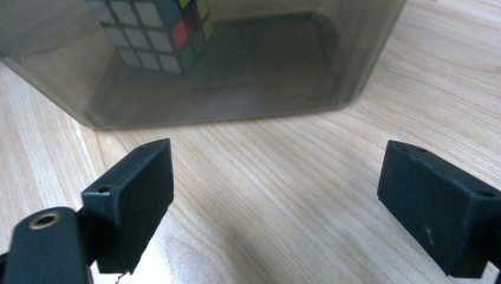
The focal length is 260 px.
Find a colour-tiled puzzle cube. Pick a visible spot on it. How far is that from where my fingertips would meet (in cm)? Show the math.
Where the fingertips would meet: at (270, 156), depth ≈ 11.2 cm
Colour-tiled puzzle cube: at (158, 31), depth ≈ 10.7 cm
Ahead = object depth − fingertip depth = 10.7 − 11.2 = -0.5 cm
Right of the fingertips ≈ -4.7 cm
Down from the fingertips ≈ -5.2 cm
Total distance = √(ahead² + right² + down²) = √((-0.5)² + (-4.7)² + (-5.2)²) = 7.0 cm
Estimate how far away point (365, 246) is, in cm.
11.6
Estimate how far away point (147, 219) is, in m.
0.08
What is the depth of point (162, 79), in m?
0.13
